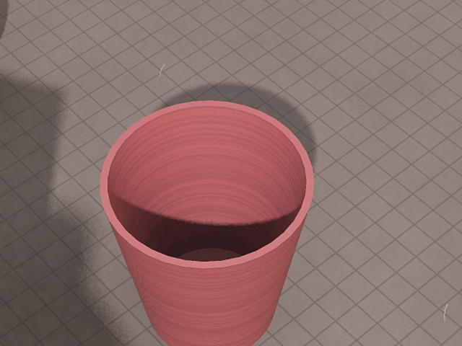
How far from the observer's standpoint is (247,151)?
1.577 ft

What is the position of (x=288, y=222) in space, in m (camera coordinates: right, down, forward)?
(0.024, 0.021, 0.475)

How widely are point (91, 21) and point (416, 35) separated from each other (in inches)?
7.20

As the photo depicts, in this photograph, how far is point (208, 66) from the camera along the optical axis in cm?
60.9

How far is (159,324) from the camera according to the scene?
485 millimetres

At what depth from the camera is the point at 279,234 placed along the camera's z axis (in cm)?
49.0

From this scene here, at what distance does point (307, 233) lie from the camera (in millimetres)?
538

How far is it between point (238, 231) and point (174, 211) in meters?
0.03

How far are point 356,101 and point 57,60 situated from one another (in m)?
0.17

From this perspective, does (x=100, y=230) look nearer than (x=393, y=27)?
Yes

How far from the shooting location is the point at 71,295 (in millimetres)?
516

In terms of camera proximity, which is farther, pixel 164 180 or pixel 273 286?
pixel 164 180

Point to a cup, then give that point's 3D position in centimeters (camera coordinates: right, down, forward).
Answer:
[208,213], at (-1.0, 1.8, 51.2)

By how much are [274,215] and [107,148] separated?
0.12 metres

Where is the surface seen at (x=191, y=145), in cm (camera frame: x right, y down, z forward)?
(-1.7, -1.2, 48.3)

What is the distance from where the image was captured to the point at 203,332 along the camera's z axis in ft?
1.55

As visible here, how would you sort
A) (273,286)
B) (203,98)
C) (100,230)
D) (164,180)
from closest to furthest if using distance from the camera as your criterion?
(273,286), (164,180), (100,230), (203,98)

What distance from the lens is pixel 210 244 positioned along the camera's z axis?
526 mm
